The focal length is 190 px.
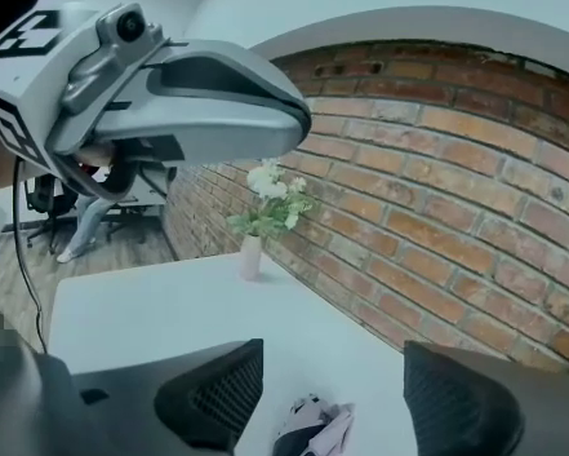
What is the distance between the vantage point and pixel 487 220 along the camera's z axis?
23.1 centimetres

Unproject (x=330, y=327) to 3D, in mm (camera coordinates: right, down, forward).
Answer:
(102, 232, 410)

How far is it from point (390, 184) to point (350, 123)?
19.2 cm

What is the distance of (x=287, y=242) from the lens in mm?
615

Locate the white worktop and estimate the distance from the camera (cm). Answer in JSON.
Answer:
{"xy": [160, 302], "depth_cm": 38.8}

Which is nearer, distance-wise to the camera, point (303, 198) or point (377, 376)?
point (377, 376)

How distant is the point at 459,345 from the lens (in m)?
0.25

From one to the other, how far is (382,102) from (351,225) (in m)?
0.30

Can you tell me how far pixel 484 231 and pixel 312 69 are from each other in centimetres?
64.5

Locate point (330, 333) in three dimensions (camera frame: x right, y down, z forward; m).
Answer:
(0.097, 0.238, 0.391)

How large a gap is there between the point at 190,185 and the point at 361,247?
1.26 meters

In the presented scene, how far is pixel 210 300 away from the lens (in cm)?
43.2

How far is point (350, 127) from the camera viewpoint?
44.1 centimetres

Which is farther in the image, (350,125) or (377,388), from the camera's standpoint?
(350,125)

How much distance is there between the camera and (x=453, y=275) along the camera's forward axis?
0.902 ft

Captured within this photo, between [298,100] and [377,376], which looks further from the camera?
[377,376]

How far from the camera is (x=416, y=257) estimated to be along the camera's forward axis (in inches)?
13.08

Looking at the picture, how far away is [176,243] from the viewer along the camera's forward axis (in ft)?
5.58
